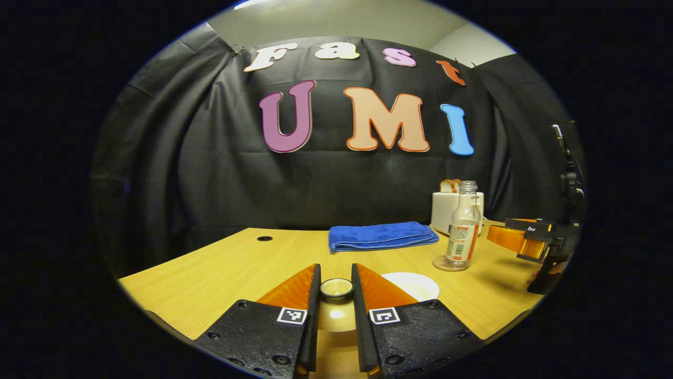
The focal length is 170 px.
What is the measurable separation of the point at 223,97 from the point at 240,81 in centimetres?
15.8

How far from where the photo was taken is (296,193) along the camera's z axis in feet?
2.17

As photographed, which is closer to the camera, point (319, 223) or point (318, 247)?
point (318, 247)

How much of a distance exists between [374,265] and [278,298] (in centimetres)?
30.4

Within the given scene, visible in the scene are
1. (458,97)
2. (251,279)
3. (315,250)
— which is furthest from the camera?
(458,97)

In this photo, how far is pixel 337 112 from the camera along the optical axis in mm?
621

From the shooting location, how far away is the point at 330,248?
0.43m

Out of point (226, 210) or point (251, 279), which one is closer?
point (251, 279)

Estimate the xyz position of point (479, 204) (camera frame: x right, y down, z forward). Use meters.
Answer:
(0.442, 0.044, 0.378)

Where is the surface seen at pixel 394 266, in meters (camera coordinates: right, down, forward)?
(0.128, 0.184, 0.320)

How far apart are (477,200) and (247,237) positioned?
78.3 centimetres

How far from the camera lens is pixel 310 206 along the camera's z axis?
0.66 metres

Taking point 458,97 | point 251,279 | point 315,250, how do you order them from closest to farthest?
1. point 251,279
2. point 315,250
3. point 458,97

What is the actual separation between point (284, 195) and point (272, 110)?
414mm

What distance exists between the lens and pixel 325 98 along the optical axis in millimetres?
620

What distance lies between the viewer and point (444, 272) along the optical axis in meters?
0.24

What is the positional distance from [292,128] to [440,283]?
69.5cm

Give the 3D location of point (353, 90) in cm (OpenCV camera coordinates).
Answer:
(7.7, -50.0, 60.4)

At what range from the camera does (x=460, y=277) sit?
0.20 m

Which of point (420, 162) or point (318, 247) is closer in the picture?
point (318, 247)

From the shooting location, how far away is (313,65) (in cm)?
62.1

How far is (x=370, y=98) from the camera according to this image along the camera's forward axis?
60.4cm

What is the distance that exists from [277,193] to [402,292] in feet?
2.12
